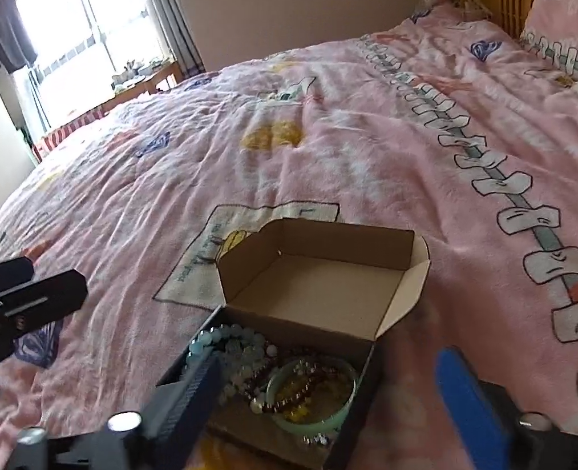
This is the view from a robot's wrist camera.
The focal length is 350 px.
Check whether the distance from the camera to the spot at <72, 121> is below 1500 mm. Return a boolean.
false
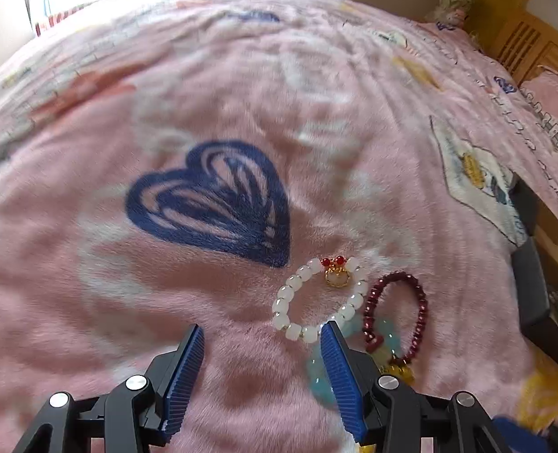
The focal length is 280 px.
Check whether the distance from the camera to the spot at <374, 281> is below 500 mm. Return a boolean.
true
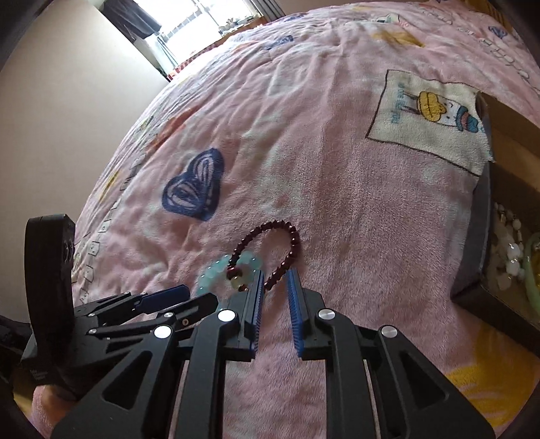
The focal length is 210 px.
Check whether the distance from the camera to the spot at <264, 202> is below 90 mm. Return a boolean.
false
